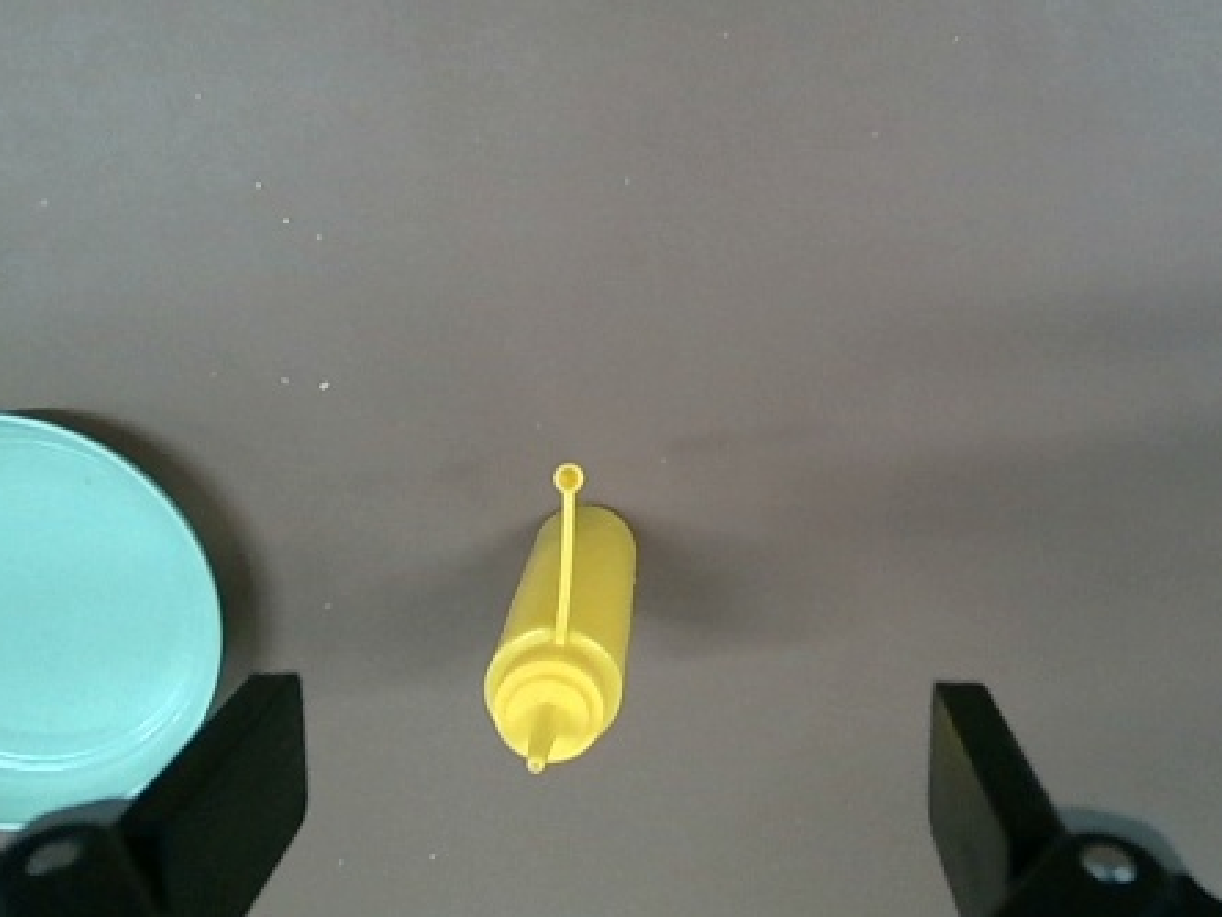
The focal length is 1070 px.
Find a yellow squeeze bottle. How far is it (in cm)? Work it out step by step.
Position in the image: (554, 687)
Edges: (513, 604), (625, 643)
Size in pixels = √((625 − 513)² + (643 − 604)²) = 119 px
True size ≈ 4.3 cm
Distance = focal length × true size ÷ size in pixels = 1070 × 4.3 ÷ 119 = 38.7 cm
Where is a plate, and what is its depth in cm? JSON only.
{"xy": [15, 604], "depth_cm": 49.8}
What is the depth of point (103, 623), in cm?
50.0
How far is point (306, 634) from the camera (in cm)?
50.8
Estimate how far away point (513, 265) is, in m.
0.48
